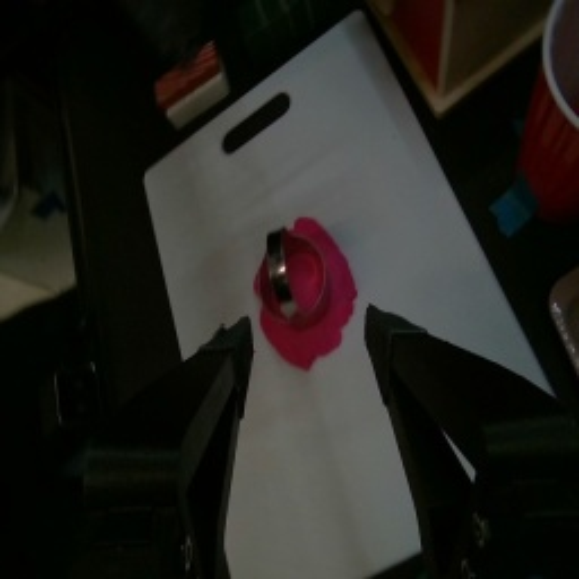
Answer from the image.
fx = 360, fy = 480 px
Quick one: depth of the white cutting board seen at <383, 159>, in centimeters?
around 31.3 centimeters
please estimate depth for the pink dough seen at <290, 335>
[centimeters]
around 30.6 centimeters
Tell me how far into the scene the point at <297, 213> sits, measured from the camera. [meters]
around 0.327 meters
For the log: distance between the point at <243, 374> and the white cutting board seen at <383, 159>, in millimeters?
around 236 millimeters
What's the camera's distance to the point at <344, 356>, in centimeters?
around 29.1 centimeters
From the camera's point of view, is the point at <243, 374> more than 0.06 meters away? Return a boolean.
true
